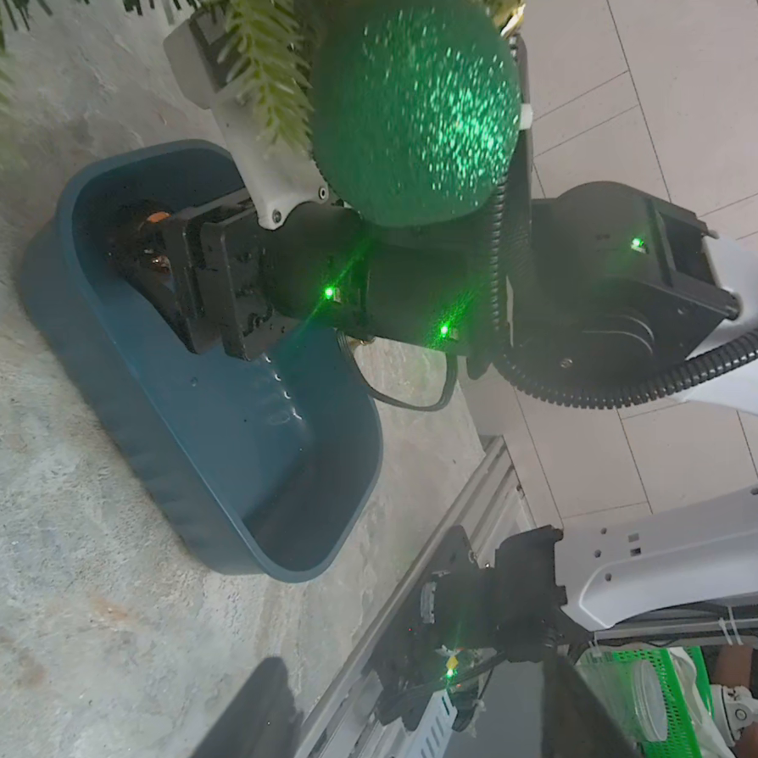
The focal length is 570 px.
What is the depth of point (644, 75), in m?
0.63
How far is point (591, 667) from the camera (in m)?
0.75
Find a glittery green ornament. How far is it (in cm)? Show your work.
Pixel: (417, 94)
Endpoints: (314, 107), (520, 103)
Apparent size = √((520 − 314)² + (107 − 103)²) = 206 px
Real size ≈ 5.7 cm
Distance from the camera = focal length × real size ÷ apparent size = 570 × 5.7 ÷ 206 = 15.8 cm
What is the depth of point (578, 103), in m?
0.67
